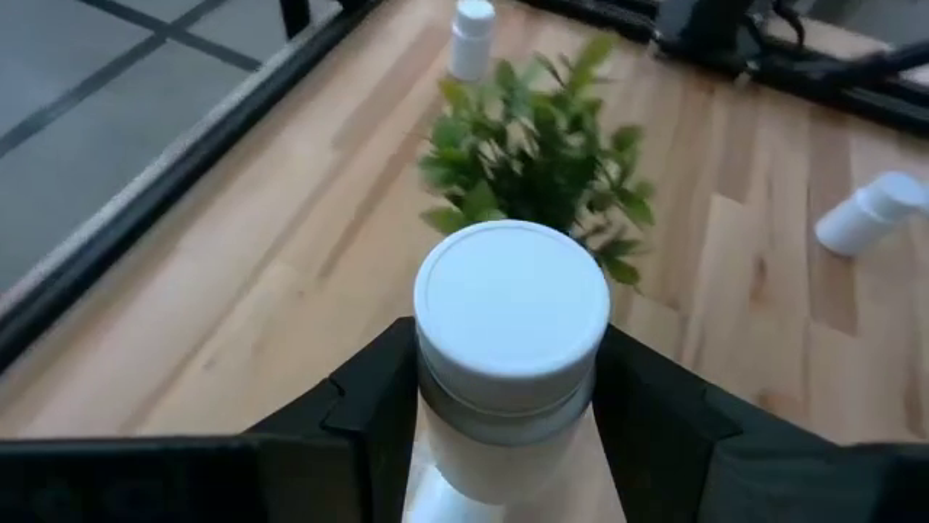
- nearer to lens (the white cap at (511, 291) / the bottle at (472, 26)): the white cap
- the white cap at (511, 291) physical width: 0.03 m
